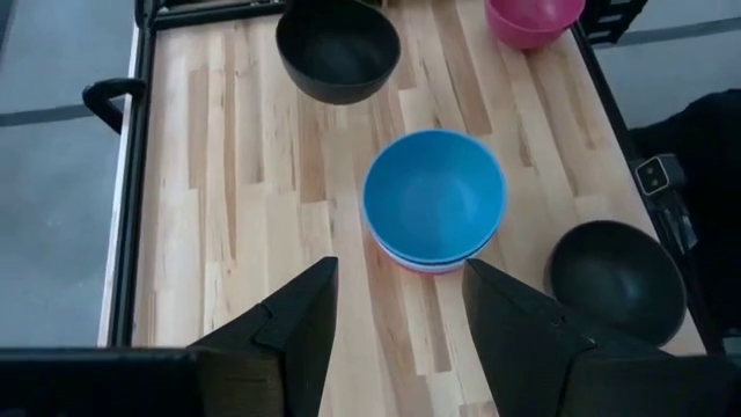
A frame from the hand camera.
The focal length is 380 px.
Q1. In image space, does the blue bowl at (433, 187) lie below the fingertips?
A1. no

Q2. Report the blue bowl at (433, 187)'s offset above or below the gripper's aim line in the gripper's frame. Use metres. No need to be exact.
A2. down 0.07 m

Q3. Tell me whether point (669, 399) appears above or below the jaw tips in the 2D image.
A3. below

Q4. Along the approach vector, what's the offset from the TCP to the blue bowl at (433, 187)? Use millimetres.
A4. 335 mm

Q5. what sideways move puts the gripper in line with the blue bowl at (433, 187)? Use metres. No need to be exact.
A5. right 0.06 m

